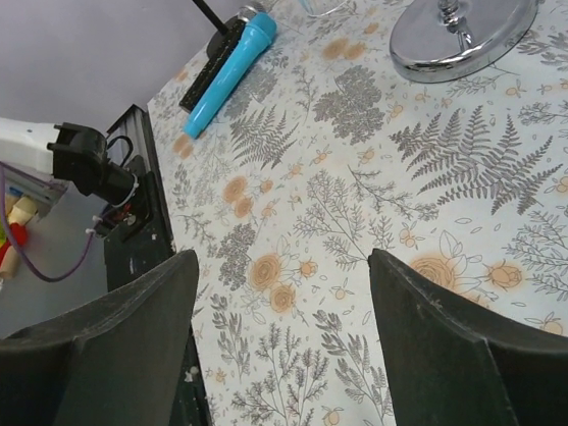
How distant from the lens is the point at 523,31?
37.0cm

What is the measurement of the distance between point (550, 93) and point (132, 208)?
0.589m

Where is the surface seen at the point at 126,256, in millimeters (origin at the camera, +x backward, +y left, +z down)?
(-612, 240, 66)

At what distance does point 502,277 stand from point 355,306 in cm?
11.6

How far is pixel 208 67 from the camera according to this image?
0.676 metres

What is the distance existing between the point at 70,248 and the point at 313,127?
1.753ft

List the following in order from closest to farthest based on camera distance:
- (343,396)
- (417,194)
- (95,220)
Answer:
1. (343,396)
2. (417,194)
3. (95,220)

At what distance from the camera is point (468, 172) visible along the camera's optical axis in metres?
0.338

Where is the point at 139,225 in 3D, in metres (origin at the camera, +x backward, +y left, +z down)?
(-0.627, 0.226, 0.020)

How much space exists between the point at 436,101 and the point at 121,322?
0.388 meters

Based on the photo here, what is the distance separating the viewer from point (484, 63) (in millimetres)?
380

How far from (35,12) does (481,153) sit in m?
0.814

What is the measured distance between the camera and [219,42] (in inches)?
29.45

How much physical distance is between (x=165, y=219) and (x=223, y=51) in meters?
0.303

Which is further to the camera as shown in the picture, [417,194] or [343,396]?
[417,194]

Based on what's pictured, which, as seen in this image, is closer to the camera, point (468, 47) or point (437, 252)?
point (437, 252)

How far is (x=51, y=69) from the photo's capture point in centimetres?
80.6

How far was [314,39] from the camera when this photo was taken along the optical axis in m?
0.590

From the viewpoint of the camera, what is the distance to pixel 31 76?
80.1cm

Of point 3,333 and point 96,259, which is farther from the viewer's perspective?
point 3,333

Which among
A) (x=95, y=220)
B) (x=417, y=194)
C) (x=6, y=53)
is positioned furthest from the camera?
(x=6, y=53)

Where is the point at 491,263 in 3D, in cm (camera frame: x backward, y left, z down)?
(-29.1, -15.2, 3.7)

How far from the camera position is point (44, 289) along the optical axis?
732 millimetres
